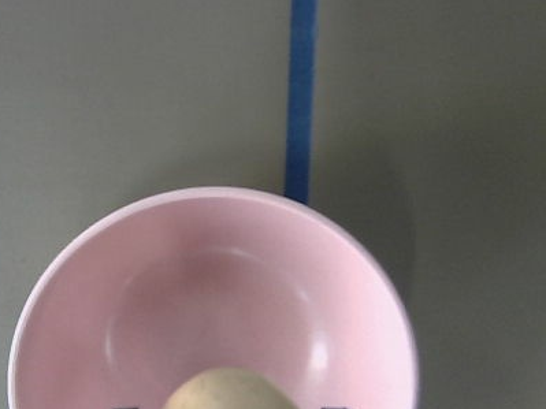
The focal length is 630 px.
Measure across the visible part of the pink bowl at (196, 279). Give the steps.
Actual size ≈ 12.1 cm
Edge pixels: (14, 340), (408, 324)
Size in the image = √((408 − 14)² + (340 − 324)²) = 394 px
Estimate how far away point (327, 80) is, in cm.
23.2
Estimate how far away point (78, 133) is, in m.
0.236
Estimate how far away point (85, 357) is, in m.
0.228
